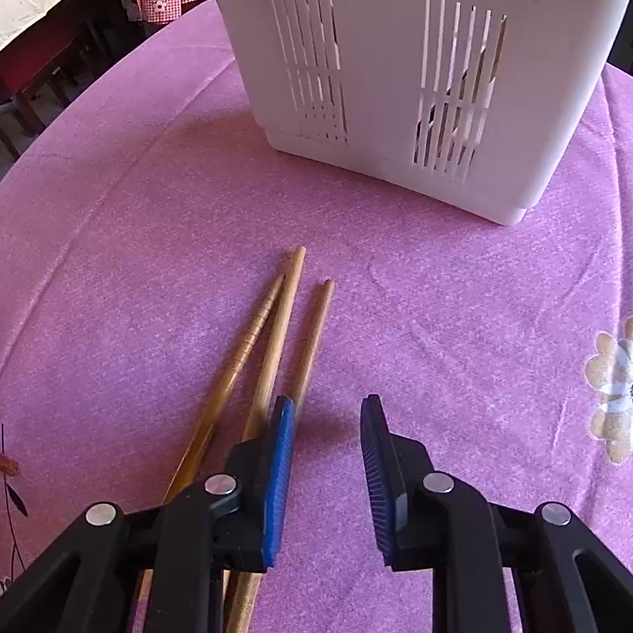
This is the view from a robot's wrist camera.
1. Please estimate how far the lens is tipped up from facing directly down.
24°.
